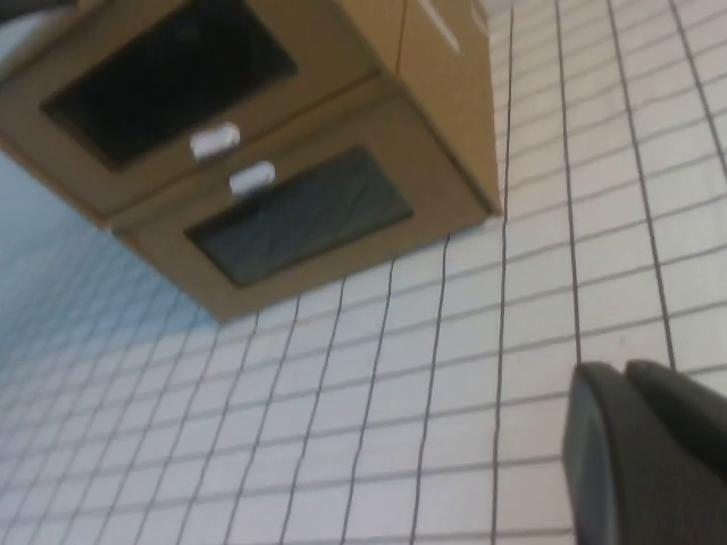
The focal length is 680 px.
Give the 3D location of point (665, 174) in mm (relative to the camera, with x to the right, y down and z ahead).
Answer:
(191, -65, 425)

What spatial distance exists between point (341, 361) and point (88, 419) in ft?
0.993

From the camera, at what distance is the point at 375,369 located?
46.3 cm

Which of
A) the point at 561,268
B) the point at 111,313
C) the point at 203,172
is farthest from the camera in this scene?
the point at 111,313

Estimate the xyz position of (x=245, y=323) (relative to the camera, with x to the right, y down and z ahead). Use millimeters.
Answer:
(-95, 37, 598)

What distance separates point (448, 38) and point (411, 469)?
33.0 cm

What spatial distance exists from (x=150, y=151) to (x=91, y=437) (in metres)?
0.302

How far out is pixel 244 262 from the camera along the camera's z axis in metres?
0.548

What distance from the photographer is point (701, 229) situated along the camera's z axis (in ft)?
1.253

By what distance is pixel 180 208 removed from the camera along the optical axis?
505 mm

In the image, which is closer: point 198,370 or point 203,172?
point 203,172

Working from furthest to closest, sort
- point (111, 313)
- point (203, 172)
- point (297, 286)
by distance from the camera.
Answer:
point (111, 313) > point (297, 286) > point (203, 172)

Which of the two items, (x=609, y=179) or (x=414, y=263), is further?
(x=414, y=263)

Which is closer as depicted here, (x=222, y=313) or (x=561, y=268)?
(x=561, y=268)

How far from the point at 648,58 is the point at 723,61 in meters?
0.059

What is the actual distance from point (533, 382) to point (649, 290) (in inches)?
3.15

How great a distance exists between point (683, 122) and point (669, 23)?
0.121 meters

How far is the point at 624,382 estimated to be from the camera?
10.4cm

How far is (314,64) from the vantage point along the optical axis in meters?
0.401

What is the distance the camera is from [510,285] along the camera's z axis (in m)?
0.439

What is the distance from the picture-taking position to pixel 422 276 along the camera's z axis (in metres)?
0.497

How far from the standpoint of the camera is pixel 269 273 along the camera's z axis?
0.555m

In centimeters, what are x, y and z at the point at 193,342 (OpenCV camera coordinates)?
(-14.7, 5.7, 62.9)
